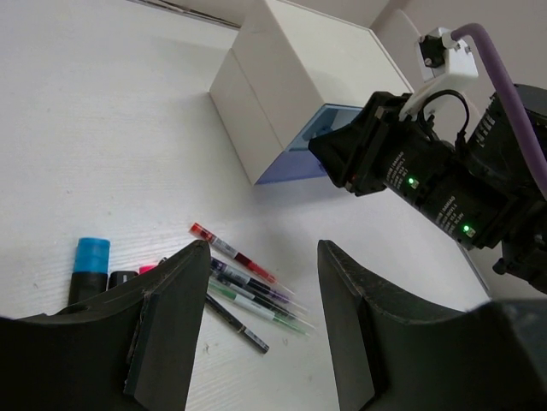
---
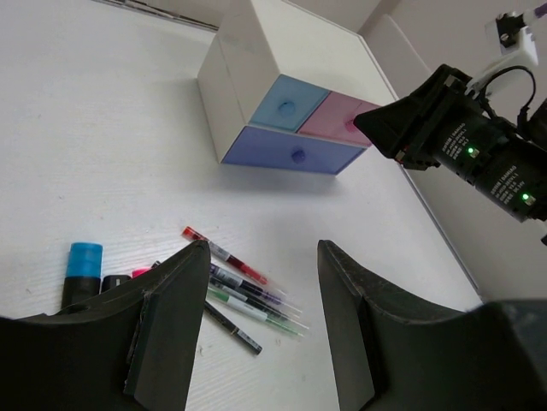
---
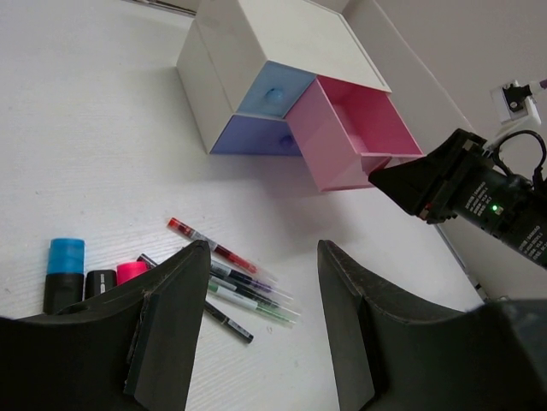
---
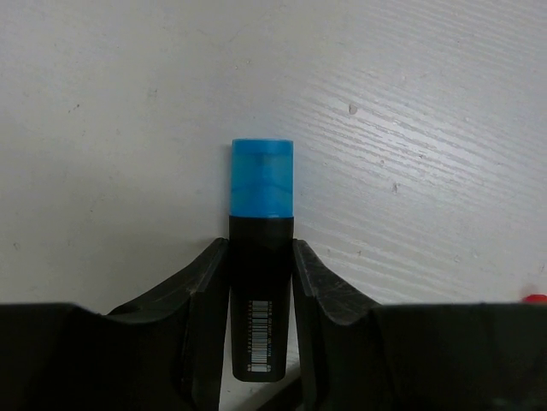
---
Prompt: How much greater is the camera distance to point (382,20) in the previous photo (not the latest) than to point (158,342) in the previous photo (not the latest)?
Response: around 682 millimeters

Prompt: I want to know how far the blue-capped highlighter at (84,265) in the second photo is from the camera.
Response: around 284 millimeters

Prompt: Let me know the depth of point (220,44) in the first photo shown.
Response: around 577 millimeters

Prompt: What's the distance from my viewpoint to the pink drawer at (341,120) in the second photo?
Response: around 441 millimeters

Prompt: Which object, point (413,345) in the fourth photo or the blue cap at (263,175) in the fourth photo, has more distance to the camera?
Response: the blue cap at (263,175) in the fourth photo

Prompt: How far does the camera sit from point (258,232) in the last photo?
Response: around 136 millimeters

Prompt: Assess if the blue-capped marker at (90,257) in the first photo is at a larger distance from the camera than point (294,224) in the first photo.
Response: no

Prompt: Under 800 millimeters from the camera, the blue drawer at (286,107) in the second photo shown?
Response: yes

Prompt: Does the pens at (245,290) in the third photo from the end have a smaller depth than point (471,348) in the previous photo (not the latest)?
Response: no

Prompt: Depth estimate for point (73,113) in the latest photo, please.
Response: around 147 millimeters

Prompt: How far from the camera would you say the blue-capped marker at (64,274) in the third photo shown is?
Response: around 271 millimeters

